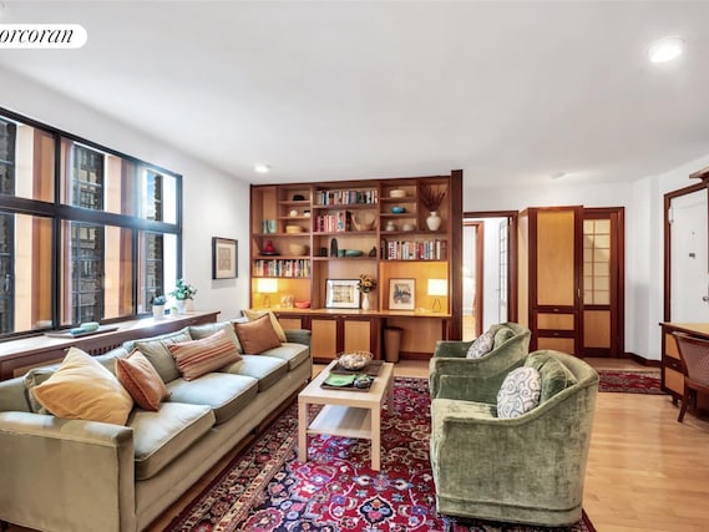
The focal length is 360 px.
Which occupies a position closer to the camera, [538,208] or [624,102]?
[624,102]

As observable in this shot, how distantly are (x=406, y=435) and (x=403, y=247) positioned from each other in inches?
110

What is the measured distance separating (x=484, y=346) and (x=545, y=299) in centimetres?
257

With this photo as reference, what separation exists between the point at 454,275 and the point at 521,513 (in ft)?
10.5

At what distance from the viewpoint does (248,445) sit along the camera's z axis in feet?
9.00

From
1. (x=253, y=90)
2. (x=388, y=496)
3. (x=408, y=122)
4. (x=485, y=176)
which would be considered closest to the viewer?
(x=388, y=496)

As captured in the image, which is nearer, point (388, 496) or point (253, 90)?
point (388, 496)

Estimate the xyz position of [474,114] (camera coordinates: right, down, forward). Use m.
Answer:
(0.97, -1.23, 2.95)

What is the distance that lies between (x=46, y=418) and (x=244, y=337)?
1900 mm

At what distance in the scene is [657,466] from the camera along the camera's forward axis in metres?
2.53

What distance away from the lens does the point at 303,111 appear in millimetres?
2901

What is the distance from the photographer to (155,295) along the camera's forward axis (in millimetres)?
3776

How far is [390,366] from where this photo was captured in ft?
10.7

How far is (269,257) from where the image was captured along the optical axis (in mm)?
5496

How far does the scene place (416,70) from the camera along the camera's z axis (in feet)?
7.52

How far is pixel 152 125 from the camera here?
321 cm

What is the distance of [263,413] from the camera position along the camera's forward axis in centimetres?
294

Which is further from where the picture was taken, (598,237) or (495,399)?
(598,237)

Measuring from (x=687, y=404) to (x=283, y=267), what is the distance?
15.6 ft

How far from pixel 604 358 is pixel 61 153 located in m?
7.01

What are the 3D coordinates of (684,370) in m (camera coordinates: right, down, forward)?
(2.97, 0.94, 3.30)

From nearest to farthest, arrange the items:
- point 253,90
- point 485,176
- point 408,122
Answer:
1. point 253,90
2. point 408,122
3. point 485,176

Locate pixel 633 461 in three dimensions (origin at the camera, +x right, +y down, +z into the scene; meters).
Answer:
(1.98, 1.39, 2.60)
